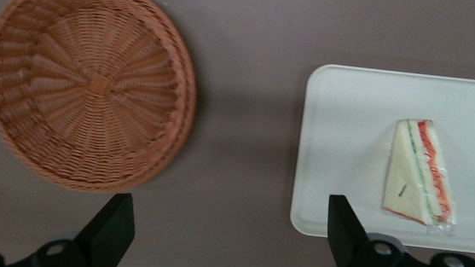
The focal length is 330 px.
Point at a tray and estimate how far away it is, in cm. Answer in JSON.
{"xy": [341, 131], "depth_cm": 48.8}
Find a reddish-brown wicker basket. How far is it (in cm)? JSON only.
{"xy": [89, 81], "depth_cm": 47.6}
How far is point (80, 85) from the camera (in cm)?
47.8
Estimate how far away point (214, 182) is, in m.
0.51
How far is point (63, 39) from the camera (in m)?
0.47
